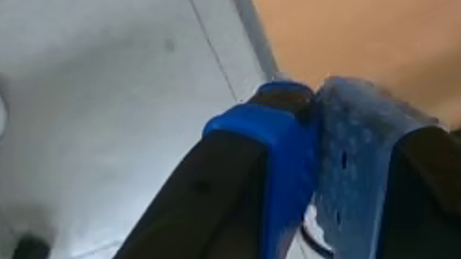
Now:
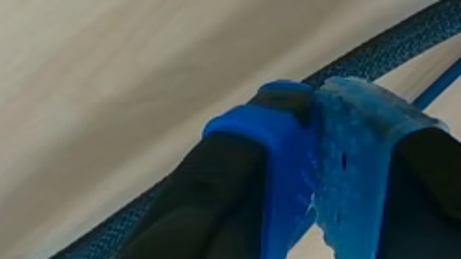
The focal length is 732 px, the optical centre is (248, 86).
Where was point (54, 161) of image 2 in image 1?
[427, 72]
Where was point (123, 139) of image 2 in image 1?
out of view
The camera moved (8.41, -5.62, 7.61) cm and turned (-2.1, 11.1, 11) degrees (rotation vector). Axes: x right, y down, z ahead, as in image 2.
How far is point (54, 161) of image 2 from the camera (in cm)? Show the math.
Match in image 1: (427, 72)
Lens distortion: small
Corrected for the turn = (427, 72) rotated by (2.1, -11.1, -11) degrees = (275, 26)
Shift in x = 275 - 54 = 221 px
Pixels from centre = 275 - 248 = 27 px
Depth = (focal length * move right - pixels from centre * move ahead) / shift = (732 * 8.41 - 27 * 7.61) / 221 = (6156.12 - 205.47) / 221 = 5950.65 / 221 = 26.9 cm
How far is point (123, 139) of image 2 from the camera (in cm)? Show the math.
Match in image 1: out of view, so can't triangulate
Depth ~ 27.0 cm
